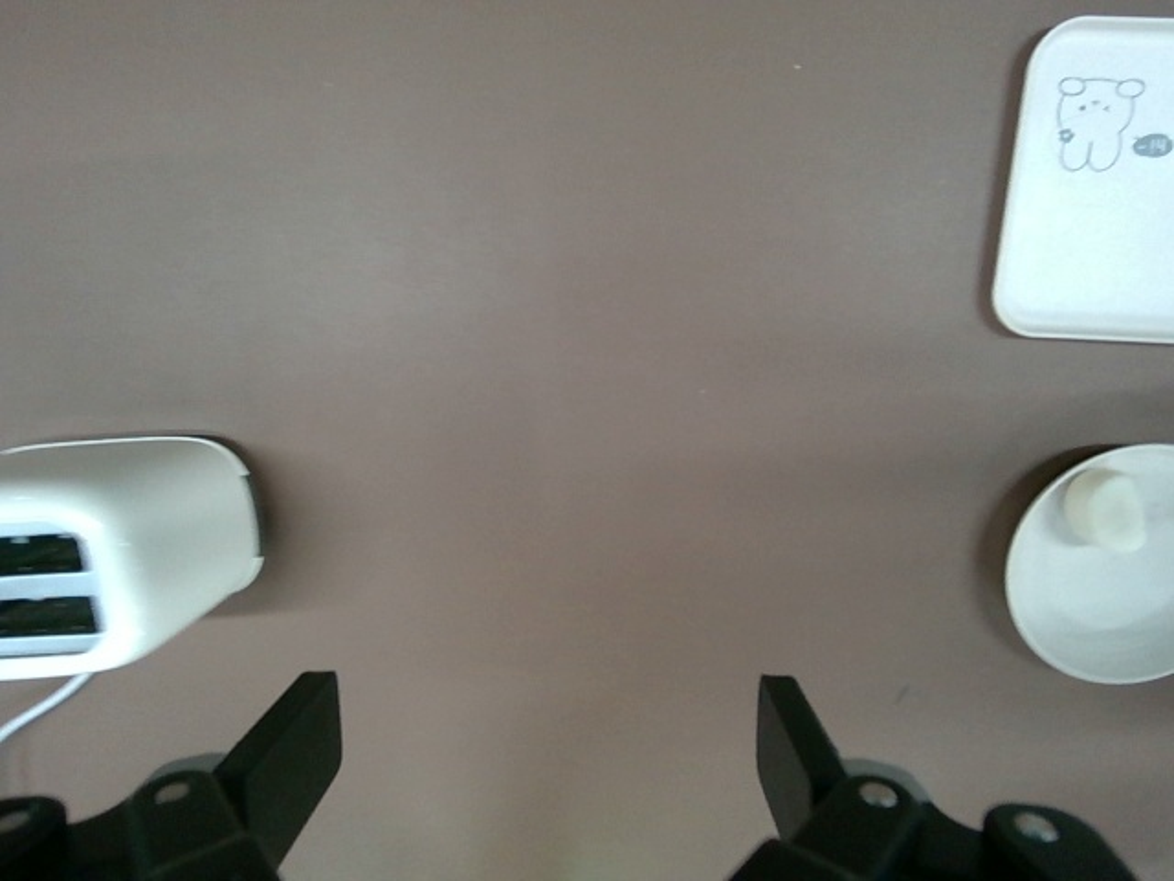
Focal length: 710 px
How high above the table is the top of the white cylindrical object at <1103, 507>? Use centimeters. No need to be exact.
4 centimeters
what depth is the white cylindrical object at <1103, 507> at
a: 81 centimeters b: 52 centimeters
b
